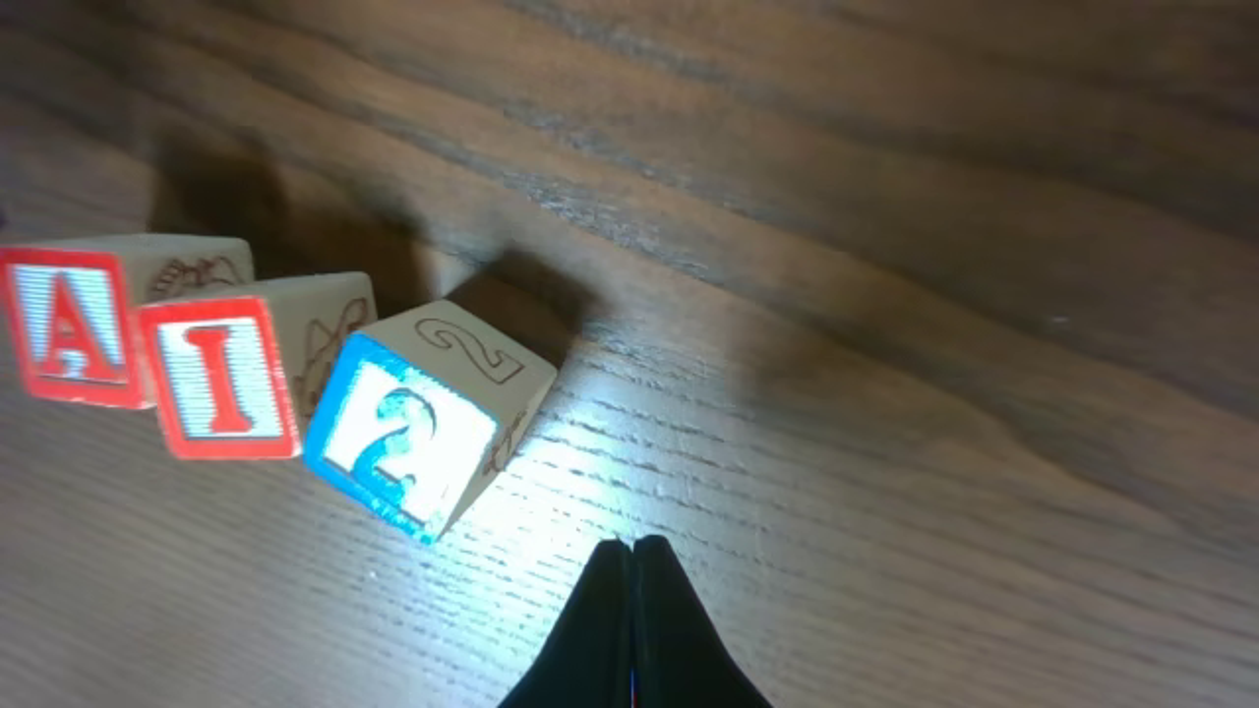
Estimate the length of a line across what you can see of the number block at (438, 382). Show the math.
True size ≈ 4.0 cm
Edges: (364, 502), (479, 318)
Size in the image = √((479 - 364)² + (502 - 318)²) = 217 px
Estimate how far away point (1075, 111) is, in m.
0.100
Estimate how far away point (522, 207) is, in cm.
12.4
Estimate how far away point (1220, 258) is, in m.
0.101
